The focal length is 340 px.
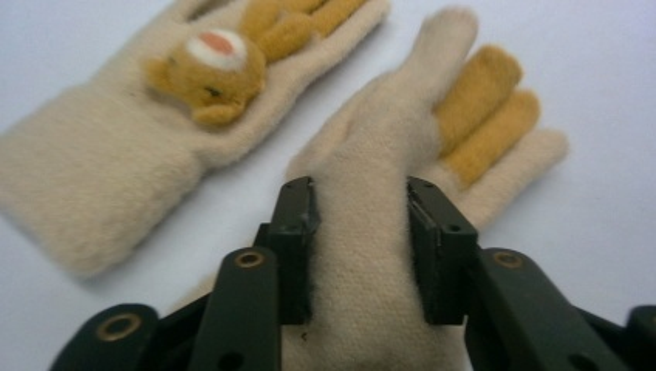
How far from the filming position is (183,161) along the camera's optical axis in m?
0.115

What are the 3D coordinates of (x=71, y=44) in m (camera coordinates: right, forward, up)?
(-0.134, 0.176, 0.074)

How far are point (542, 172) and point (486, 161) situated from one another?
0.079 feet

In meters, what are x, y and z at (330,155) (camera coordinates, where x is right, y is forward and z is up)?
(0.001, 0.094, 0.008)

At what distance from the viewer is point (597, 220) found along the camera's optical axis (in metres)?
0.137

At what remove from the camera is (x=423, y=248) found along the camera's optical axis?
7.6cm

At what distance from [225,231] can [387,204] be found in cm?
6.7

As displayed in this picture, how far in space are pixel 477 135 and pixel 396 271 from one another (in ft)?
0.208

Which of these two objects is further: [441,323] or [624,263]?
[624,263]

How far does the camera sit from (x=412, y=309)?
7.3 centimetres

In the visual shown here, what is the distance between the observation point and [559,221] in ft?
0.445

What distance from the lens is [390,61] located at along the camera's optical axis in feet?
0.562

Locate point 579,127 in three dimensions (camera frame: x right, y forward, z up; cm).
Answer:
(12.1, 16.0, 2.8)

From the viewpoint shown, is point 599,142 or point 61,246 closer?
point 61,246

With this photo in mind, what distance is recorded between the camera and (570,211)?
138mm

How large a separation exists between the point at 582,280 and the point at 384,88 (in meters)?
0.103

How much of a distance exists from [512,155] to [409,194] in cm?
5.1

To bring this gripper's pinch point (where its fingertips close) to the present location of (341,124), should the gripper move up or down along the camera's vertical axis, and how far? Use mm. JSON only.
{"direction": "up", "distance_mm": 28}

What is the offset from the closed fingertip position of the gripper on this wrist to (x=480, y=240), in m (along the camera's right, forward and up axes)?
(0.046, 0.008, -0.013)

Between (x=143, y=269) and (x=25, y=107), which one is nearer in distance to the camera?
(x=143, y=269)

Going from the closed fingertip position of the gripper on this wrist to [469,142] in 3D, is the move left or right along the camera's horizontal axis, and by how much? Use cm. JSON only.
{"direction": "right", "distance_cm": 3.9}

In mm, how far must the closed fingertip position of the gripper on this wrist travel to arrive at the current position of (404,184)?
26

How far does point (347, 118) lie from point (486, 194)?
0.171ft

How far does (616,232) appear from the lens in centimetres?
13.5

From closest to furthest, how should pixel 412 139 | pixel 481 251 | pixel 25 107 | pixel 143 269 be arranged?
pixel 481 251, pixel 412 139, pixel 143 269, pixel 25 107

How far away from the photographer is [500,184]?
0.350 ft

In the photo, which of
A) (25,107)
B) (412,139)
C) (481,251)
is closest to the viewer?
(481,251)
